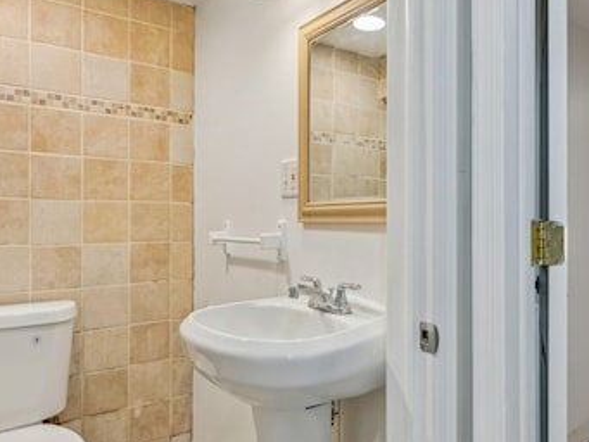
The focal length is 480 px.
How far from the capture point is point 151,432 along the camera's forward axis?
227cm

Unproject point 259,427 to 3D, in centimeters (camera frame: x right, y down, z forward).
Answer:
(-8, 54, 127)

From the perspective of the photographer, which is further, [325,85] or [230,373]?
[325,85]

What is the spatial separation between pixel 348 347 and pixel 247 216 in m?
0.97

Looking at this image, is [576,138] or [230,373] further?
[576,138]

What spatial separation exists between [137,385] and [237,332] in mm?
1032

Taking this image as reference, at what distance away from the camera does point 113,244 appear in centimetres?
218

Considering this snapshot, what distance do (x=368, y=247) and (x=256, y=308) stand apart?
0.41 meters

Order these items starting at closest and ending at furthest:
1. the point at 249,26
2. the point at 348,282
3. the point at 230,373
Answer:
the point at 230,373 < the point at 348,282 < the point at 249,26

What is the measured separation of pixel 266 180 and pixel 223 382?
876 mm

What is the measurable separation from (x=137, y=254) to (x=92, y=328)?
0.35m

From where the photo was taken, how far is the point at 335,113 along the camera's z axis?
152 centimetres

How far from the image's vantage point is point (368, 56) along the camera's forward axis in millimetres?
1407

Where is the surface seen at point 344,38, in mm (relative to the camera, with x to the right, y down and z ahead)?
(163, -571, 1473)

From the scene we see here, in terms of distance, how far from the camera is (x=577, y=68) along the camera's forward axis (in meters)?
2.30

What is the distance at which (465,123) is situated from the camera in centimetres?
93

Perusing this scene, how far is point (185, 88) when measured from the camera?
232 cm

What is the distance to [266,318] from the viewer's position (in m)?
1.49

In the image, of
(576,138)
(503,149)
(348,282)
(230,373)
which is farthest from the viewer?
(576,138)

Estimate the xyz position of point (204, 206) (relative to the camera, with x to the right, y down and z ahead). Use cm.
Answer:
(-40, -7, 226)

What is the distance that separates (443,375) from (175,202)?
5.50ft

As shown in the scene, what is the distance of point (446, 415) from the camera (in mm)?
914

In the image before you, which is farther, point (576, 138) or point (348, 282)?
point (576, 138)
